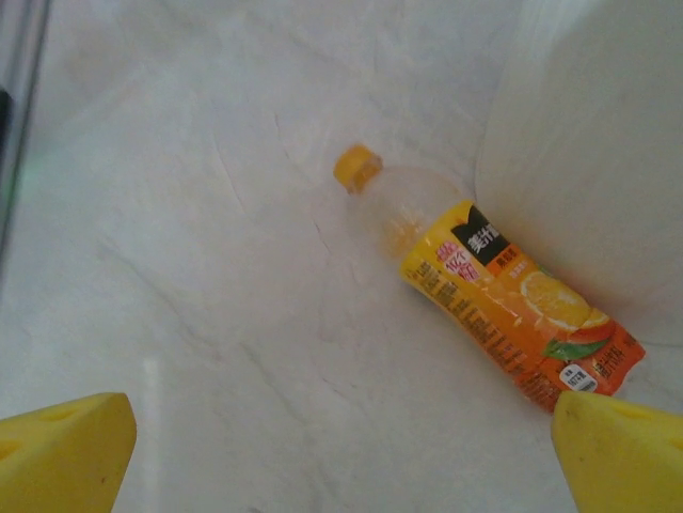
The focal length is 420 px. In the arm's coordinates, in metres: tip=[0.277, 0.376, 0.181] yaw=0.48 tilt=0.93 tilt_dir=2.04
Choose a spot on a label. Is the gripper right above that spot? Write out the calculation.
Label: pixel (537, 328)
Spot straight below the gripper: (339, 448)
Gap right in the image ≈ 0.099 m
Gap up in the image ≈ 0.052 m
Image right, in the arm's axes = (cos(yaw), sin(yaw)) = (cos(0.48), sin(0.48)) = (0.887, 0.462)
Image up, in the arm's axes = (-sin(yaw), cos(yaw)) = (-0.462, 0.887)
Move = gap right × image right + gap up × image up = 0.099 × (0.887, 0.462) + 0.052 × (-0.462, 0.887) = (0.064, 0.092) m
New position = tip + move = (0.277, 0.376) + (0.064, 0.092) = (0.341, 0.468) m
Length of the move = √(0.064² + 0.092²) = 0.112 m
Lined up (within 0.02 m)? 0.112 ≥ 0.02, so no
